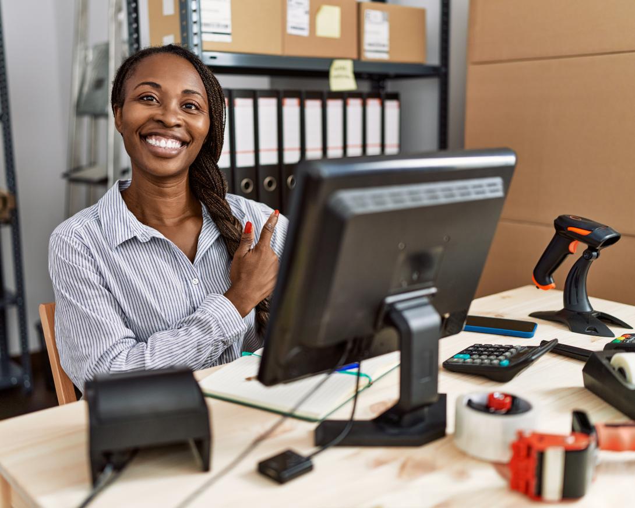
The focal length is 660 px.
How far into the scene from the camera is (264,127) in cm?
195

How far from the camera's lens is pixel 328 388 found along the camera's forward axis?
955 millimetres

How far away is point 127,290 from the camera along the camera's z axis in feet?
4.13

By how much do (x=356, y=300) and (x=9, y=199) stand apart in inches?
87.4

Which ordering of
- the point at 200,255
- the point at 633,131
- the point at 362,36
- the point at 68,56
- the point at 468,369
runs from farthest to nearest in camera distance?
the point at 68,56 > the point at 362,36 > the point at 633,131 > the point at 200,255 > the point at 468,369

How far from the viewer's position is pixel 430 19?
91.7 inches

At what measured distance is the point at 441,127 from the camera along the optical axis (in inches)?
89.4

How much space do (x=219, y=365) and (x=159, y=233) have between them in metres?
0.29

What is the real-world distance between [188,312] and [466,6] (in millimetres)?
1458

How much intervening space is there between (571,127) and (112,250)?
1.22 meters

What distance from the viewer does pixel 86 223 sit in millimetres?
1263

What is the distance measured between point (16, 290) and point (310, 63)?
1.69m

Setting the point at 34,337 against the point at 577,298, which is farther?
the point at 34,337

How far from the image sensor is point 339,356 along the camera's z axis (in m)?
0.83

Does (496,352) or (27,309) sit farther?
(27,309)

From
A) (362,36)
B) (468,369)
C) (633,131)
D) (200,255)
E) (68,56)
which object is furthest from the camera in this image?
(68,56)

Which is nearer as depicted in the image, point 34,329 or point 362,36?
point 362,36

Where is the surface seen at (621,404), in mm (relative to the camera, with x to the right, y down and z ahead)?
(415, 205, 905)

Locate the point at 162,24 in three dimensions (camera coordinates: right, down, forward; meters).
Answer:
(-0.42, -0.62, 1.79)

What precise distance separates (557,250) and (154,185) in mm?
871

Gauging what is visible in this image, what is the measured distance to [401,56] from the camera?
2189 mm

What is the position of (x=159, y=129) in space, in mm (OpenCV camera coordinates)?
(-320, -251, 1339)

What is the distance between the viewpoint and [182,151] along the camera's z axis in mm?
1372
